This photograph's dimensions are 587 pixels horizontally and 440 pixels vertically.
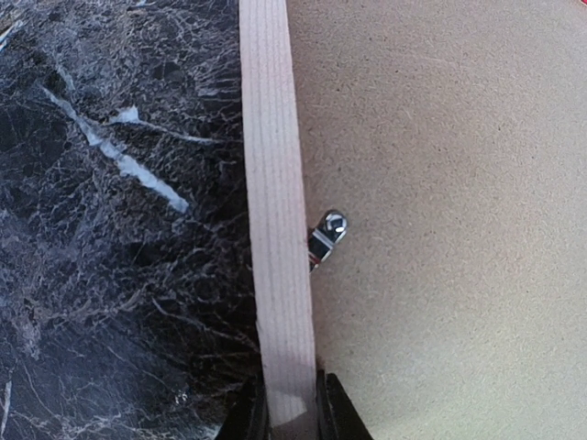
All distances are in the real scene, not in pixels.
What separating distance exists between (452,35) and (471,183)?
0.066m

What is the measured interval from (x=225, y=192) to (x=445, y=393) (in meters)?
0.116

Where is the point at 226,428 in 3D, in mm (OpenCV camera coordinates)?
(-14, 48, 61)

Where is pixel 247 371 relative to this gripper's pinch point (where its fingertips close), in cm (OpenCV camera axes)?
(-1.6, 0.0, 1.1)

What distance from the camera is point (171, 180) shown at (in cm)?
10.2

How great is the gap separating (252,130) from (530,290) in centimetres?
12.9

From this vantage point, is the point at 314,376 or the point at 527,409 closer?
the point at 314,376

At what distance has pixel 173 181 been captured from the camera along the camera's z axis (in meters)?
0.102

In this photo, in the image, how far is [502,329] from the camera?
0.104 m

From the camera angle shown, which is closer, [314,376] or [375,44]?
[314,376]

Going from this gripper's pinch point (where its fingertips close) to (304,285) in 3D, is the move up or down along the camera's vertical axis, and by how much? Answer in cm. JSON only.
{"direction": "up", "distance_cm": 3.6}

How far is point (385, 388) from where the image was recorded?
10.0 centimetres

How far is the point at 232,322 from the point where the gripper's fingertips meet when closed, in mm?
30

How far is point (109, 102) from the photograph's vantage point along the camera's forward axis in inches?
3.90

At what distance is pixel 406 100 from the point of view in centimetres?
10.2

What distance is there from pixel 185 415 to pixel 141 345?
3.3 centimetres

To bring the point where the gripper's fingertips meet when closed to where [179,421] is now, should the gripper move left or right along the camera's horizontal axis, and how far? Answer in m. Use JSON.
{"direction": "left", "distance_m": 0.043}

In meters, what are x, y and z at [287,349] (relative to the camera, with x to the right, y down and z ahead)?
(0.001, 0.036, 0.083)

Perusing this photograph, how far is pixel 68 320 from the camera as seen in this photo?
0.097 m

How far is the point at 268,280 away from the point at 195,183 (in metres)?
0.043

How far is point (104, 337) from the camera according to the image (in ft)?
0.322

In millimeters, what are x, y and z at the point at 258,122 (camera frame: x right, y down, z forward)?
(-8, -28, 87)

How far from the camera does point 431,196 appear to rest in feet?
0.330

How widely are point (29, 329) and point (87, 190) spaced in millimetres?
65
